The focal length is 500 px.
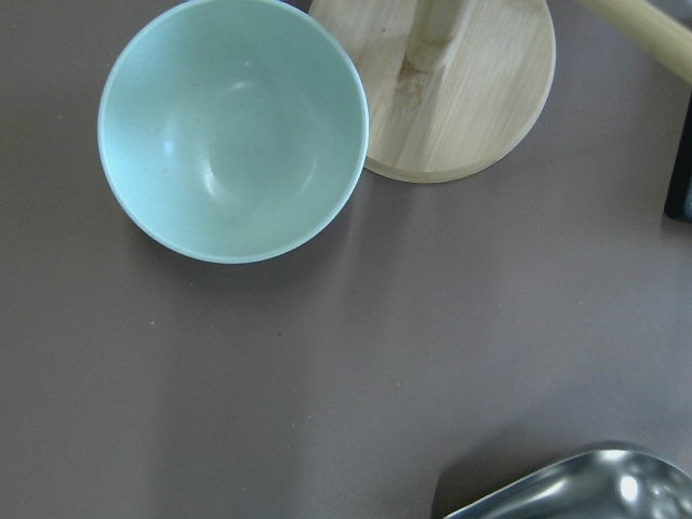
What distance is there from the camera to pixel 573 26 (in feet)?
0.99

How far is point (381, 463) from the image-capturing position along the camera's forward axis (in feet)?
1.00

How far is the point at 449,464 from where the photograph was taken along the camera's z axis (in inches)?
11.92

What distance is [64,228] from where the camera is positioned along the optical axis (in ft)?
1.01

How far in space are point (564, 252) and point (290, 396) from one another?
0.19 meters

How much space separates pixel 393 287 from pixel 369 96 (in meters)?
0.11

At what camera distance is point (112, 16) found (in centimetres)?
30.6

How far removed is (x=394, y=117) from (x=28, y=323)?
0.840 feet

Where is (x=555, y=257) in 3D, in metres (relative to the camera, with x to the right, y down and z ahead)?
(0.125, 0.000, 0.302)

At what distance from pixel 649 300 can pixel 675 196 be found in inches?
2.51

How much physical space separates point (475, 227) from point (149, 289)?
0.20m

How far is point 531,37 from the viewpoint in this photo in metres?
0.29

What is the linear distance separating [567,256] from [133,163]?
25.4 centimetres

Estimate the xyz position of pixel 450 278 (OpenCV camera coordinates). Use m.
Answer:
(0.062, 0.012, 0.303)

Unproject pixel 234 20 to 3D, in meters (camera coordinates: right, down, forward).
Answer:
(-0.060, -0.126, 0.264)

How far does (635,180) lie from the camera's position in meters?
0.30

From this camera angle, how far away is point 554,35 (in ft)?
0.97

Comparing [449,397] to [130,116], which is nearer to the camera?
[130,116]

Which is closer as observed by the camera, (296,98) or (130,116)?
(130,116)

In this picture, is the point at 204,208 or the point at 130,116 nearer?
the point at 130,116

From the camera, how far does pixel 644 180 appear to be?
0.30 m
